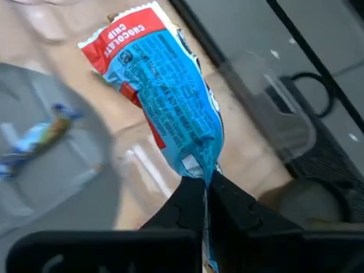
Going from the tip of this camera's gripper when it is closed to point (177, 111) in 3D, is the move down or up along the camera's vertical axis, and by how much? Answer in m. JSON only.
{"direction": "up", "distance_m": 0.029}

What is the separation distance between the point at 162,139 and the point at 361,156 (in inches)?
70.78

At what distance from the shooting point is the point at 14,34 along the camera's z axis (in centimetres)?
38.5

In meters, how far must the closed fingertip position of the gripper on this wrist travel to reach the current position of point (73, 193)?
0.305

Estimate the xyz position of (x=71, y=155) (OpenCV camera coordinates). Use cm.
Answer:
(-16.7, 2.9, 36.5)

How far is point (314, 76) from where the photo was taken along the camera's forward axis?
151.6 centimetres

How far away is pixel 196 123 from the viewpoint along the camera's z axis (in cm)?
9.4

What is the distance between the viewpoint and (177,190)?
8.2 centimetres

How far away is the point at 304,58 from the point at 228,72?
133.4cm

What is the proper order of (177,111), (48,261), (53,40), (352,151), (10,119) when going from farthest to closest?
(352,151)
(53,40)
(10,119)
(177,111)
(48,261)

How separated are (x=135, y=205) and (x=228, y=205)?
1.059ft

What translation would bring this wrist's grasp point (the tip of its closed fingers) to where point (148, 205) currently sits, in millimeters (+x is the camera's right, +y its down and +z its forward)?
(-61, 88, 267)

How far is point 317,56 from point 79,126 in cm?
163.7

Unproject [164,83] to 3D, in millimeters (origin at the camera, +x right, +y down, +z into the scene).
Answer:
(-7, -21, 96)

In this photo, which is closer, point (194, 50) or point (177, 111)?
point (177, 111)

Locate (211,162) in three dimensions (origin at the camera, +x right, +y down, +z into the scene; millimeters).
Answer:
(11, 10, 95)

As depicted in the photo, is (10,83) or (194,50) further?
(194,50)

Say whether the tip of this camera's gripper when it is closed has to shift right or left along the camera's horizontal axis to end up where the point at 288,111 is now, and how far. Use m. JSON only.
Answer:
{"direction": "right", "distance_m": 0.150}

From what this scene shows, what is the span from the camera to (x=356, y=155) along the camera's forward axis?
1.500 metres

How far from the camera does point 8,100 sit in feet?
1.186

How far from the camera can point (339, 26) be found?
165.5cm

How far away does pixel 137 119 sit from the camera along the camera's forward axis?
1.321ft

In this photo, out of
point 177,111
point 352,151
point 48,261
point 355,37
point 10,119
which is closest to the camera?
point 48,261

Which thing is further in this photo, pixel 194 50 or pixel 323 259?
pixel 194 50

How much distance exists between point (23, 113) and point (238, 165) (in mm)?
350

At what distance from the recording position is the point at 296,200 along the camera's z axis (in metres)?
0.327

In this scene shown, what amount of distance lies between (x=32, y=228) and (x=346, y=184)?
1.647 ft
